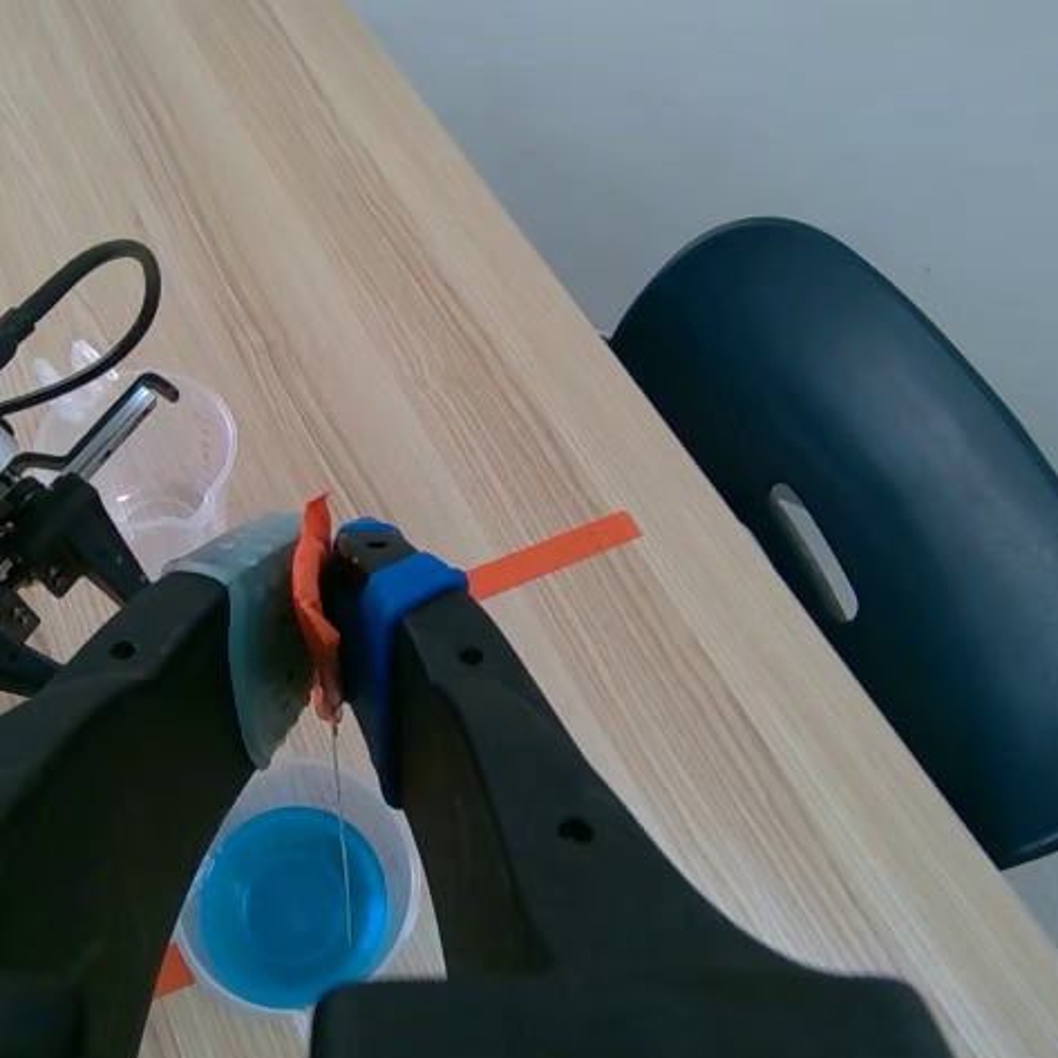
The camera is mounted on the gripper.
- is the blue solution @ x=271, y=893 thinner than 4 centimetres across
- No
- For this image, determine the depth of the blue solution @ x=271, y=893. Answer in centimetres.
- 38.1 centimetres
